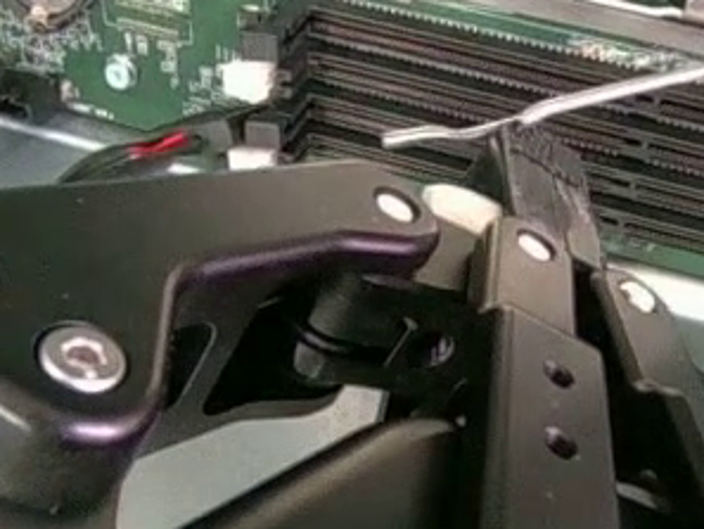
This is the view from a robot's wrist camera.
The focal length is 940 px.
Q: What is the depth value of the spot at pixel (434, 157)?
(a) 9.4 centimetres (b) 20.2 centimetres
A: (b) 20.2 centimetres
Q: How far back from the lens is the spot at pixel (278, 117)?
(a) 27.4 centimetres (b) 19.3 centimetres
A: (b) 19.3 centimetres
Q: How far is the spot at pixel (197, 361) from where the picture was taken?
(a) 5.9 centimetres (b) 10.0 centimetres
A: (b) 10.0 centimetres
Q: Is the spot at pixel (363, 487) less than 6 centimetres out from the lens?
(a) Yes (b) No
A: (b) No
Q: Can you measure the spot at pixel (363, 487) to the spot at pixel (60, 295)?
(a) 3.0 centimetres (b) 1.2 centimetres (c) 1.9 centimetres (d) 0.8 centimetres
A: (a) 3.0 centimetres
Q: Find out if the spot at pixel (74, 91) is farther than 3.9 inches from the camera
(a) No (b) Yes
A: (b) Yes
